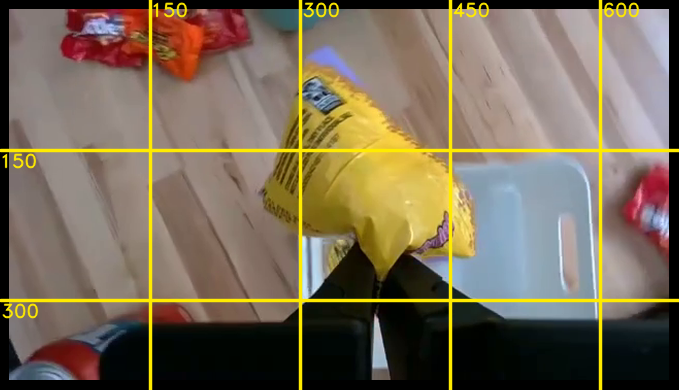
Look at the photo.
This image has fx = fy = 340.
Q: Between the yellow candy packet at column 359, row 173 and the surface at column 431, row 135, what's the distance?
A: 238 mm.
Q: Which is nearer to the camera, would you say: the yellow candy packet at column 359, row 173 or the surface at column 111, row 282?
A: The yellow candy packet at column 359, row 173.
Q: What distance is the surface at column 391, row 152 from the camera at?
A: 93 mm.
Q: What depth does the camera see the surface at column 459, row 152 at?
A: 306 mm.
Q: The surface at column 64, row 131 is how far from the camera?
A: 324 mm.
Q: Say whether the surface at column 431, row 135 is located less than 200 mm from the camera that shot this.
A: No.
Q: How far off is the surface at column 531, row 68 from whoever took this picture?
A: 307 mm.
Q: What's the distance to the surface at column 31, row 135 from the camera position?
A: 326 mm.
